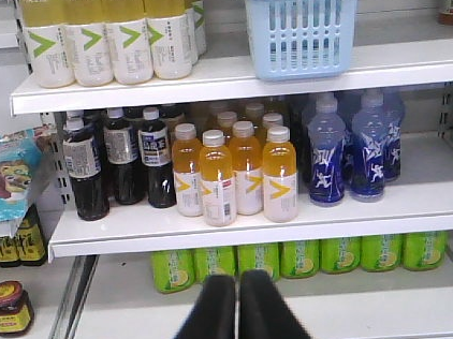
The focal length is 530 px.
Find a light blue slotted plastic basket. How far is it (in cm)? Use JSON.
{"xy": [301, 0], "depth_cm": 77.6}
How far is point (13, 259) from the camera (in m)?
1.375
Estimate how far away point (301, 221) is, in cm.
102.5
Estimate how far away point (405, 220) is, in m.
1.022
